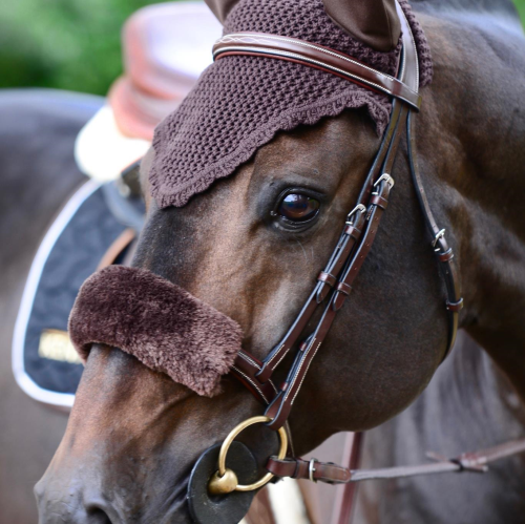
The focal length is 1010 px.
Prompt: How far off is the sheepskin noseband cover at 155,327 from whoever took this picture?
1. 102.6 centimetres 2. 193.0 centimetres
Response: 1

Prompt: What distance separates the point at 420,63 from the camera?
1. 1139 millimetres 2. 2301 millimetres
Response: 1

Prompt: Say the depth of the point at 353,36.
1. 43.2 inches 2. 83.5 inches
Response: 1

